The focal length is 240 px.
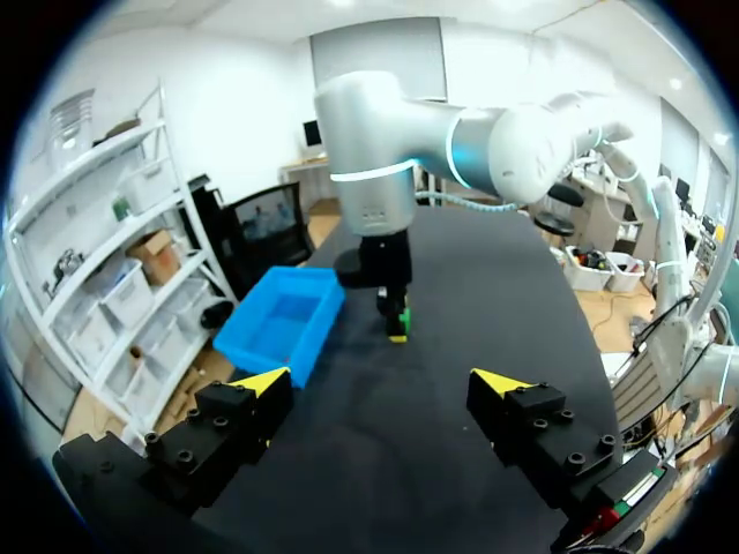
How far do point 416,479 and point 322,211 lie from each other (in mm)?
3174

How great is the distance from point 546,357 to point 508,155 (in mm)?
342

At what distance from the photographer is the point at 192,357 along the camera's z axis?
3.639 ft

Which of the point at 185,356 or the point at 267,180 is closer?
the point at 185,356

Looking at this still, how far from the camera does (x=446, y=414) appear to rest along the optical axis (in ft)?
0.955

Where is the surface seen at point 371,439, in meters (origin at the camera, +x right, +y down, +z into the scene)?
(-0.012, 0.205, 0.272)

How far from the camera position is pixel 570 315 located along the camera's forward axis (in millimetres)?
398

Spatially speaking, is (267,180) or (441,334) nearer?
(441,334)

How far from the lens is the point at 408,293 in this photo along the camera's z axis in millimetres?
506

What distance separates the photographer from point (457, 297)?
482 millimetres

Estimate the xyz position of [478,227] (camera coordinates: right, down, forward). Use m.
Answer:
(0.320, -0.178, 0.735)

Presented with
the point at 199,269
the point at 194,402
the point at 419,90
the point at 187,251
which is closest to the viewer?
the point at 194,402

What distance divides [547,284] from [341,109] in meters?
0.555

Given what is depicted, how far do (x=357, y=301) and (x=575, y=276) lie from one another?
74.05 inches

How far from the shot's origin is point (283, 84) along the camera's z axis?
6.932 feet

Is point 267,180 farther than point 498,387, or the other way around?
point 267,180

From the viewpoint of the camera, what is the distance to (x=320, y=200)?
134.77 inches

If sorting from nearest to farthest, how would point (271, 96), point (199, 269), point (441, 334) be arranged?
point (441, 334) → point (199, 269) → point (271, 96)

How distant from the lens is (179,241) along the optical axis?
3.693ft

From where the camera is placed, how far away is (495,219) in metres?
0.789

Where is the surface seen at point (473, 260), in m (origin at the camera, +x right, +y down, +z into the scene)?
(0.238, -0.057, 0.585)

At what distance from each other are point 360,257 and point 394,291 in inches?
2.61

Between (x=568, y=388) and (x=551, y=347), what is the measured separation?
0.088 metres
